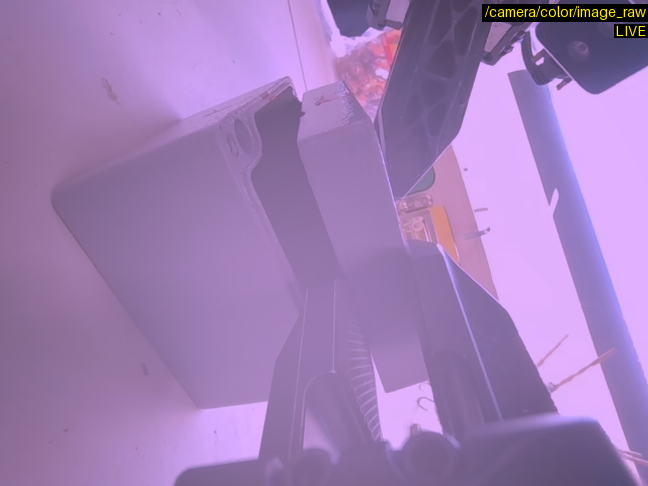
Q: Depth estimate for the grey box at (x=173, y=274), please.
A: The grey box at (x=173, y=274) sits about 91 mm away.
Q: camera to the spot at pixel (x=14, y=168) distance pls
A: About 78 mm.
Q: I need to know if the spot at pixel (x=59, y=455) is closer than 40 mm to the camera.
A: nope
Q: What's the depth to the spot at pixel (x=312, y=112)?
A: Roughly 96 mm from the viewpoint.
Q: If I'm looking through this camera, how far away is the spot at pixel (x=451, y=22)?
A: Estimated at 118 mm.
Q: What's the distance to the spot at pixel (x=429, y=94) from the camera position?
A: 121 mm.
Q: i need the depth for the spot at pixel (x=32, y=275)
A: Its depth is about 78 mm.
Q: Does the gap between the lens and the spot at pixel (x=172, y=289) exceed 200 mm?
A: nope
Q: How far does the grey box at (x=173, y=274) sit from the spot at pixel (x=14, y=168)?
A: Just about 38 mm.
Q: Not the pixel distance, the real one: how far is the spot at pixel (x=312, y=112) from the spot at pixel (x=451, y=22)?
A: Looks like 58 mm.
